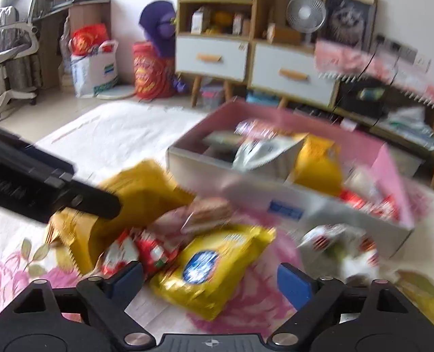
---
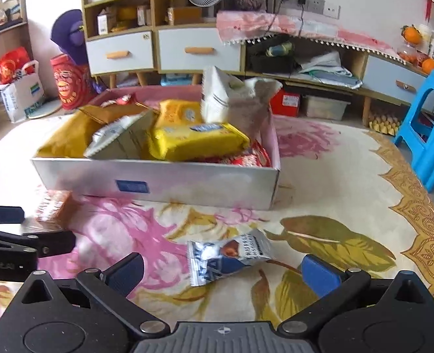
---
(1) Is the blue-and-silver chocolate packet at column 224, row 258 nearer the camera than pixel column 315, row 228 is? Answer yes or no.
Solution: Yes
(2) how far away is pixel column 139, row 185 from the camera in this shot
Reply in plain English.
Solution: About 8.2 inches from the camera.
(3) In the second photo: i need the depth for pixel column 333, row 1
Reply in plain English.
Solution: Somewhere near 35.9 inches.
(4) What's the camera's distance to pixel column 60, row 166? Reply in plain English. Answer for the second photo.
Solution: Roughly 8.1 inches.
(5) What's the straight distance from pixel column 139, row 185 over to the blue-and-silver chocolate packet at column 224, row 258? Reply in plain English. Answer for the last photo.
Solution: It comes to 4.0 inches.
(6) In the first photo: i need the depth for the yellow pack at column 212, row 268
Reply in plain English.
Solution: Approximately 6.4 inches.
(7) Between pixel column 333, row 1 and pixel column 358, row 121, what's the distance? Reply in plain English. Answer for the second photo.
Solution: Roughly 26.4 inches in a straight line.
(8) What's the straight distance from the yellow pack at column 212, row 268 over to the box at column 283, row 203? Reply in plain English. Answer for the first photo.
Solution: The distance is about 3.7 inches.
